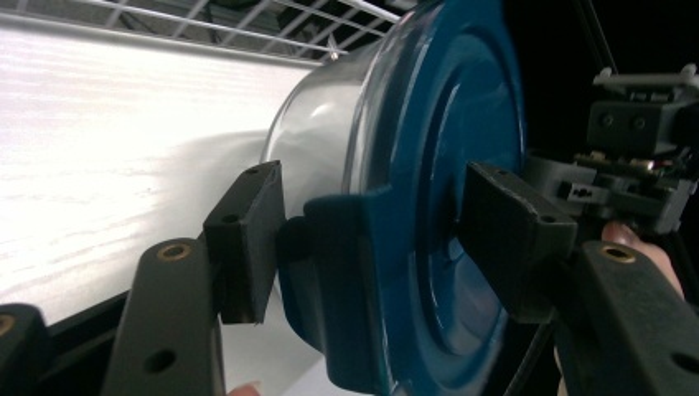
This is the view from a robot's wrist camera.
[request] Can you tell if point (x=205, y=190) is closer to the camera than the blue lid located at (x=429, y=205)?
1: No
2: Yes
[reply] 1: No
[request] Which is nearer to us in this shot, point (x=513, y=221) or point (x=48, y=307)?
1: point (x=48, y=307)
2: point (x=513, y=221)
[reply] 2: point (x=513, y=221)
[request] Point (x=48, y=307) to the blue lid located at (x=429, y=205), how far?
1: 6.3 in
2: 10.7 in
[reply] 2: 10.7 in
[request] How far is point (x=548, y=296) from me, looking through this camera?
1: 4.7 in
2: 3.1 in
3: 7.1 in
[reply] 2: 3.1 in
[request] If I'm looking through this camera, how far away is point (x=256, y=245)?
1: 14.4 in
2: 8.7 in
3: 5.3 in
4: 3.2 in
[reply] 4: 3.2 in
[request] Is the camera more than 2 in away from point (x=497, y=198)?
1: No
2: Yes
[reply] 2: Yes
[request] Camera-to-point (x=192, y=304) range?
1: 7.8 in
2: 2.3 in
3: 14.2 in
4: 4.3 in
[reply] 2: 2.3 in
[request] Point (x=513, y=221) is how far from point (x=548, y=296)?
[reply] 0.7 in
